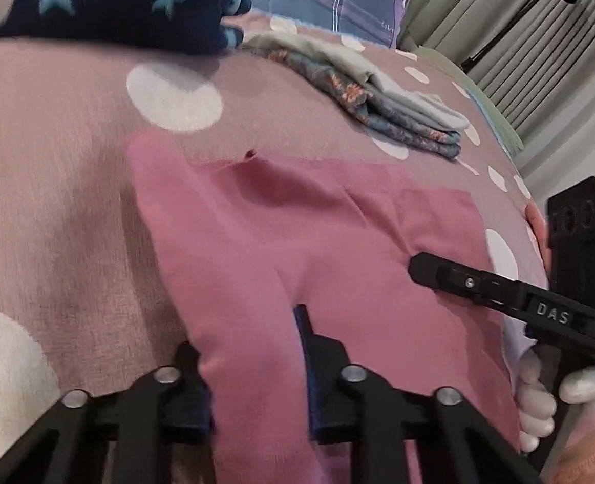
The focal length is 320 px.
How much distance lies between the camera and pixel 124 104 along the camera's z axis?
0.465 feet

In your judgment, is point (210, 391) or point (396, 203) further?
point (396, 203)

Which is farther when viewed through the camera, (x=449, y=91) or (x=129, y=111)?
(x=449, y=91)

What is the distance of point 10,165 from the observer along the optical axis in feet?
0.299

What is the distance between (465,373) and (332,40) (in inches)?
28.36

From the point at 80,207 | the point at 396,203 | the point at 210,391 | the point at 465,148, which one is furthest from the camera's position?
the point at 465,148

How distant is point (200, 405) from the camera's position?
7.0 cm

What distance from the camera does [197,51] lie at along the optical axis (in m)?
0.199

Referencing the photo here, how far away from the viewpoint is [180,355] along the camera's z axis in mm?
86

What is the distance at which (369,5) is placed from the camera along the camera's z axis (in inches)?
32.50

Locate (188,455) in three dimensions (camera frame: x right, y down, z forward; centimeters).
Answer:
(-3.3, 7.0, 8.0)

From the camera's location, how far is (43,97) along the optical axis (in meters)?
0.115

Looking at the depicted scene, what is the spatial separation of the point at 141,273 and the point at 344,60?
0.843 ft

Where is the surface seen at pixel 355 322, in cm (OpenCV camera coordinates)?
(2.7, 3.7, 14.0)

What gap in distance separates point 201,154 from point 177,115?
0.035 m

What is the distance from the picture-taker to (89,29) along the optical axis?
0.151 meters

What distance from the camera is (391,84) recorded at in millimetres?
279

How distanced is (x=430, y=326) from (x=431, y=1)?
1521mm

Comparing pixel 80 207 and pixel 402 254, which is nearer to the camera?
pixel 80 207

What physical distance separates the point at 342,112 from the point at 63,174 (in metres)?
0.233

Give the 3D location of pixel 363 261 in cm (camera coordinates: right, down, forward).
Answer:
(3.5, 1.0, 16.4)

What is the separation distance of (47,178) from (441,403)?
16.0 cm

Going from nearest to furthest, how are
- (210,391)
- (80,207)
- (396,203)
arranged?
1. (210,391)
2. (80,207)
3. (396,203)
